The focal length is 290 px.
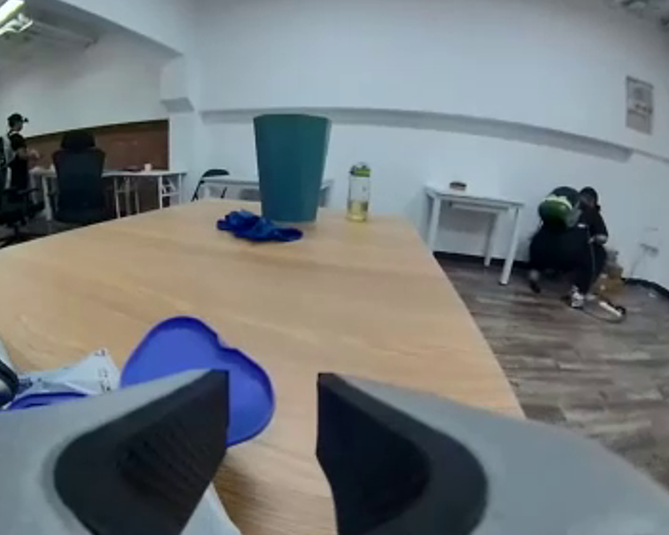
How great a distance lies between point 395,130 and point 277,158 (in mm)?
2389

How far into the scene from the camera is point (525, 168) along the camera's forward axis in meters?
2.64

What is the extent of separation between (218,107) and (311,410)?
3332 mm

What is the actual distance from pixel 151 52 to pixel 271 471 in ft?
13.69

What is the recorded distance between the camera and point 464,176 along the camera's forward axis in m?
2.76

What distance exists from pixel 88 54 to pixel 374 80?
402.6 centimetres

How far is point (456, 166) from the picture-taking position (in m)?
2.73

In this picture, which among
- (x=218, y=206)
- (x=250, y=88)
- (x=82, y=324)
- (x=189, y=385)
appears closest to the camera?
(x=189, y=385)

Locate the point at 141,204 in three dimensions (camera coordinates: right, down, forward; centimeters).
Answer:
(-251.9, -79.1, 317.0)

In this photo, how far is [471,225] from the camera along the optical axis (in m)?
2.88

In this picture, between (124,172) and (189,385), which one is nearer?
(189,385)

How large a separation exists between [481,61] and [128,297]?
326.4 centimetres

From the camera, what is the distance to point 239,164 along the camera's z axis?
2.94 m

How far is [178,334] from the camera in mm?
169

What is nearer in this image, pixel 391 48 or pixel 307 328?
pixel 307 328

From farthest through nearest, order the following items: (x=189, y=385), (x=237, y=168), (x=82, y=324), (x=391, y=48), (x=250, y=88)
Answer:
(x=237, y=168)
(x=250, y=88)
(x=391, y=48)
(x=82, y=324)
(x=189, y=385)

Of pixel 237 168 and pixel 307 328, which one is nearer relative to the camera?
pixel 307 328

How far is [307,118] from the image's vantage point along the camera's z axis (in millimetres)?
655

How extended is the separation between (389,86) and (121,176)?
309.1 centimetres

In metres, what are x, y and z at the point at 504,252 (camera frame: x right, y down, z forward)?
(1.791, -0.123, 2.923)

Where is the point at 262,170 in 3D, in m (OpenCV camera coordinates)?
(-0.191, -0.263, 0.727)

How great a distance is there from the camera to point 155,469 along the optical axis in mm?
67

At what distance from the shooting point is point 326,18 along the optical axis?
224.0cm
